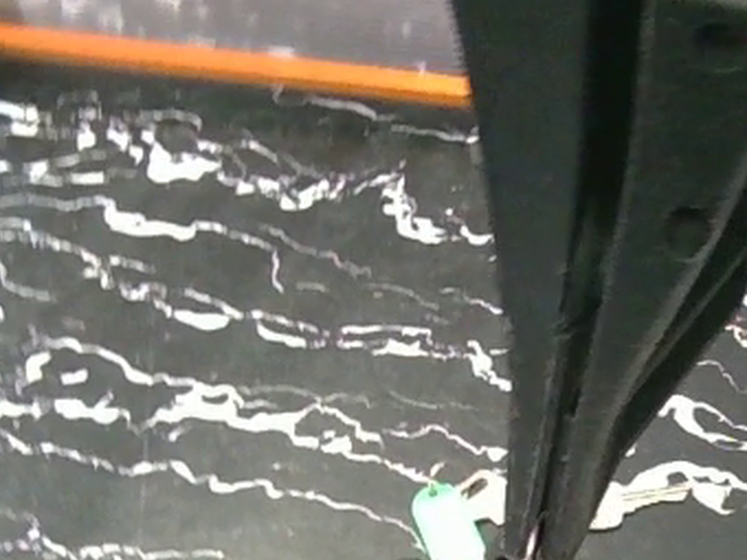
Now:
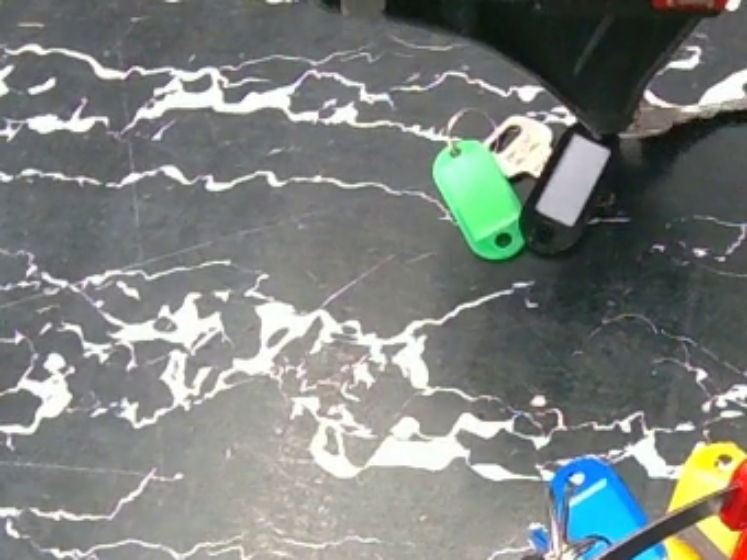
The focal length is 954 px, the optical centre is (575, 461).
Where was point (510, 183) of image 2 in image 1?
[476, 525]
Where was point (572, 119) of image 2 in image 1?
[530, 481]
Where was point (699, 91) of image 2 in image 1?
[632, 475]
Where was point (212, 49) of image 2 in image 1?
[232, 372]
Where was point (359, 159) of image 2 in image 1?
[348, 485]
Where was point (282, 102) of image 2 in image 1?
[287, 427]
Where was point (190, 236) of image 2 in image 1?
[188, 526]
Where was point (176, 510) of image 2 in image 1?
out of view
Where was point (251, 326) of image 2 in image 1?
out of view
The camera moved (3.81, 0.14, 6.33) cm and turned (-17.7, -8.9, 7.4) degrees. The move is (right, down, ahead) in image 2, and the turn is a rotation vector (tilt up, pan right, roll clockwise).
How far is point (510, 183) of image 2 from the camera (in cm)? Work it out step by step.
In image 1: (476, 525)
Lens distortion: small
Corrected for the turn = (476, 525) rotated by (17.7, 8.9, -7.4) degrees = (614, 229)
Disparity in x = 614 − 510 = 104 px
Pixels from centre = 614 − 575 = 39 px
Depth = (focal length × move right − pixels from centre × move ahead) ÷ disparity = (954 × 3.81 − 39 × 6.33) ÷ 104 = (3634.74 − 246.87) ÷ 104 = 3387.87 ÷ 104 = 32.6 cm
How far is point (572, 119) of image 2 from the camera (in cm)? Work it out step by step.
In image 1: (530, 481)
Lens distortion: small
Corrected for the turn = (530, 481) rotated by (17.7, 8.9, -7.4) degrees = (664, 174)
Disparity in x = 664 − 572 = 92 px
Pixels from centre = 664 − 575 = 89 px
Depth = (focal length × move right − pixels from centre × move ahead) ÷ disparity = (954 × 3.81 − 89 × 6.33) ÷ 92 = (3634.74 − 563.37) ÷ 92 = 3071.37 ÷ 92 = 33.4 cm
